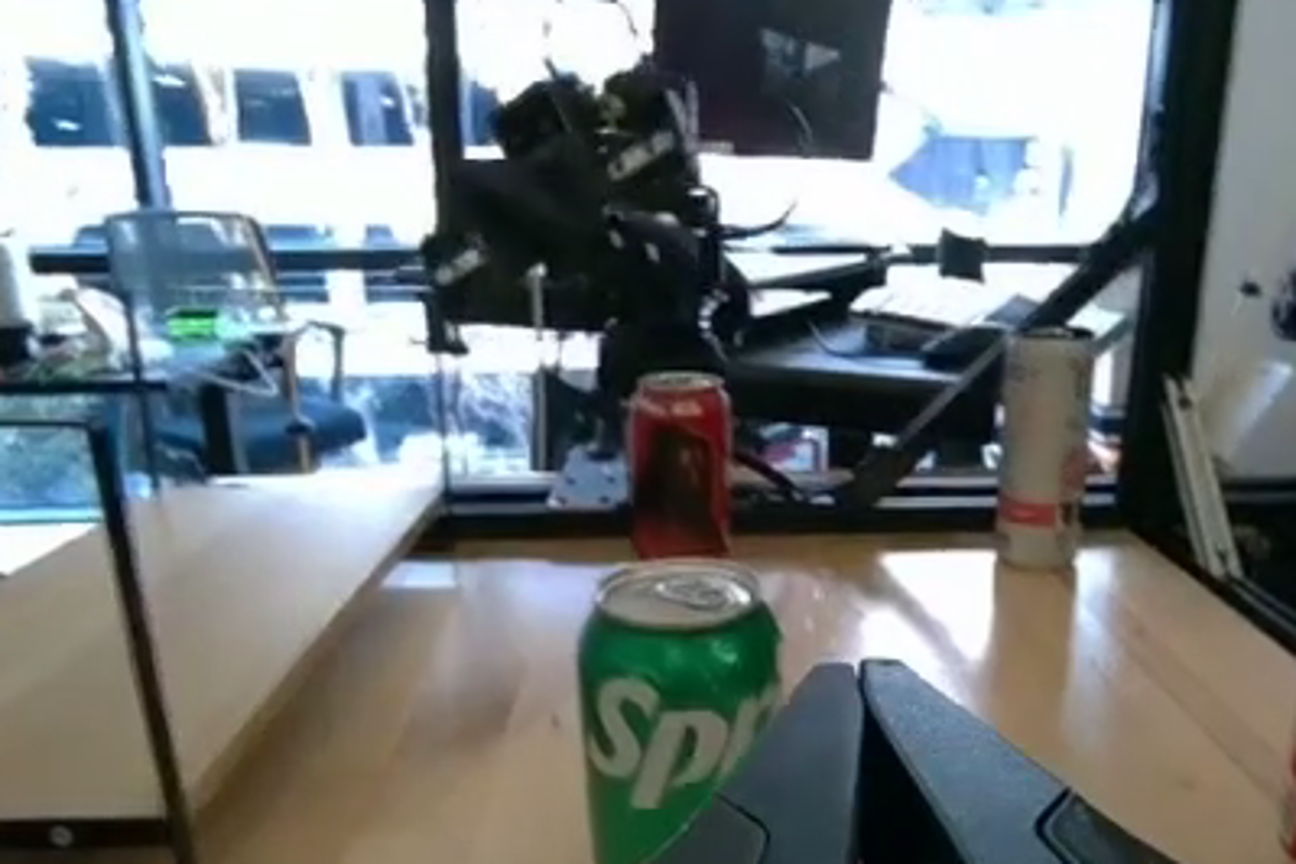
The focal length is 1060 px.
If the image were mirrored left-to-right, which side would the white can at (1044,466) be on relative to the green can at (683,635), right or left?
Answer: Left
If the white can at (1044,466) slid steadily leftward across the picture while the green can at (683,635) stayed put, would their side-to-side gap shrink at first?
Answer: Yes
